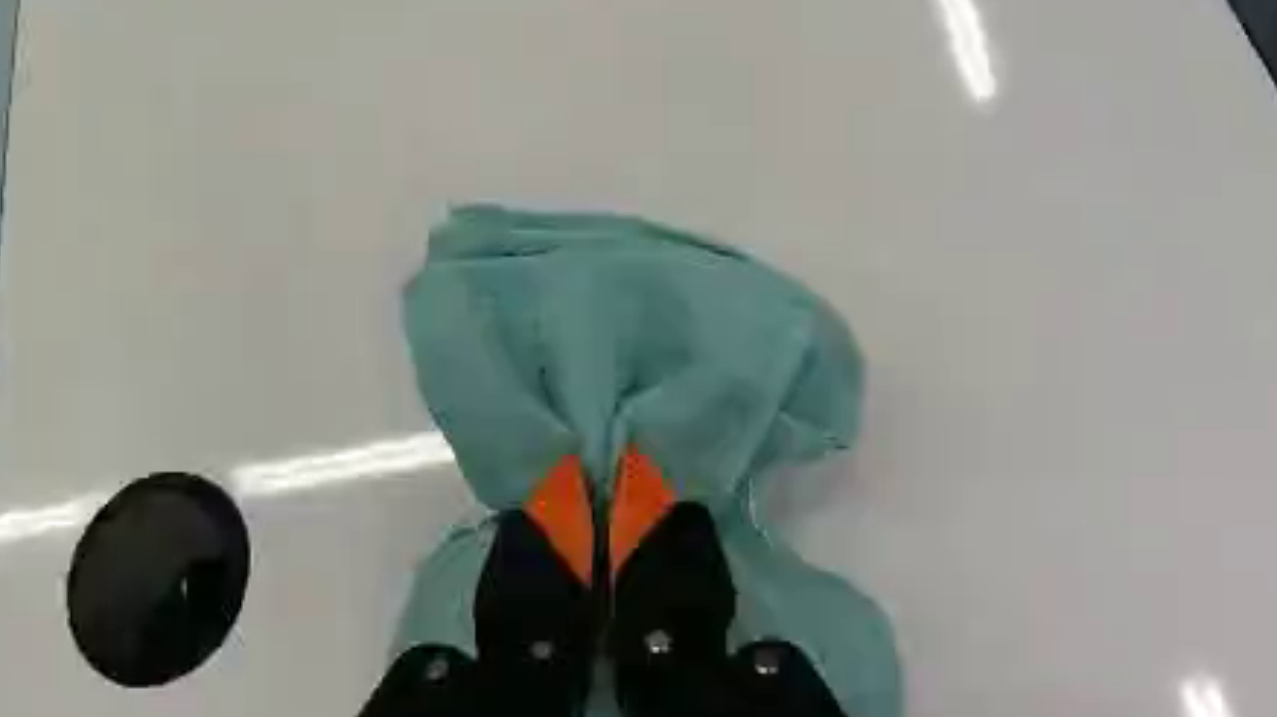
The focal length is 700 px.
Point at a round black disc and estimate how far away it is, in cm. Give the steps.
Location: (158, 581)
Endpoints: (157, 473), (157, 686)
Size in the image = 686 - 473 = 213 px
True size ≈ 8.4 cm
Distance = focal length · true size / size in the image = 700 · 8.4 / 213 = 27.6 cm
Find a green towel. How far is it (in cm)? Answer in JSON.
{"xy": [613, 324], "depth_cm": 19.6}
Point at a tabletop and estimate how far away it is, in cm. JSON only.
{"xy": [949, 368], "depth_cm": 25.4}
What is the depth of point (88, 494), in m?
0.298
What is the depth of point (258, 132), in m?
0.337
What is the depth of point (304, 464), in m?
0.287
